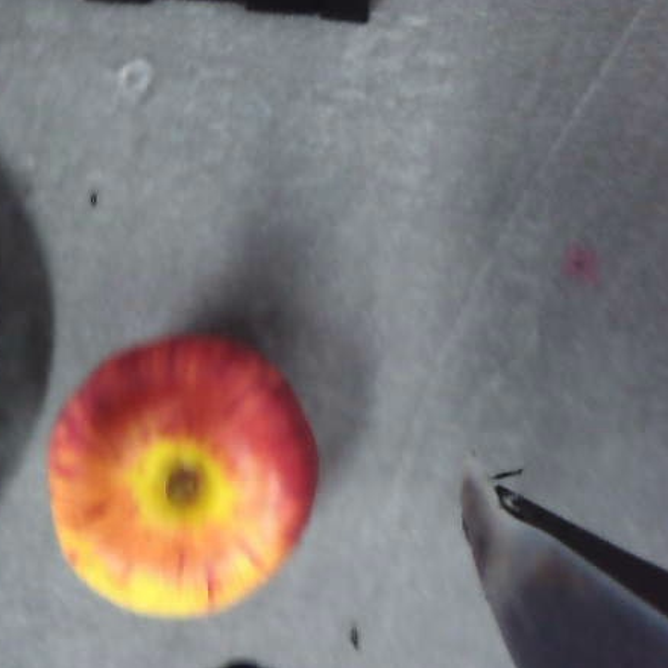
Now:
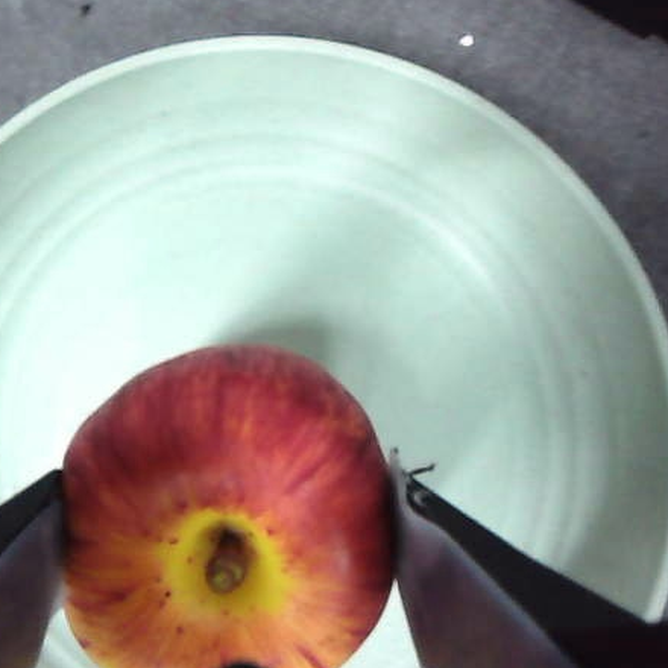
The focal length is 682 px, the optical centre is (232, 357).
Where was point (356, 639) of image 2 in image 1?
moved
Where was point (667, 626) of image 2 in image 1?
on the gripper
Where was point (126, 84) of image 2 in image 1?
out of view
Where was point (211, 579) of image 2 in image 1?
moved
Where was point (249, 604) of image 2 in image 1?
moved
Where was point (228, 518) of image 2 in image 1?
moved
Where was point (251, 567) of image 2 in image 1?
moved
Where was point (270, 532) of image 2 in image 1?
moved
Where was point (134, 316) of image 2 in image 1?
out of view
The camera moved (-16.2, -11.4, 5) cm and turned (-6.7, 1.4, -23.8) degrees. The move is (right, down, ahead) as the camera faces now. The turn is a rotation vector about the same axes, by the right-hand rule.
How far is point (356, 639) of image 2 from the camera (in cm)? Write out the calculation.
In image 1: it moved, so can't triangulate
Depth by eye ~ 11.7 cm
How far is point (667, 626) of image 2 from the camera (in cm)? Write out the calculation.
In image 1: it moves with the camera, so can't triangulate
Depth by eye ~ 6.2 cm
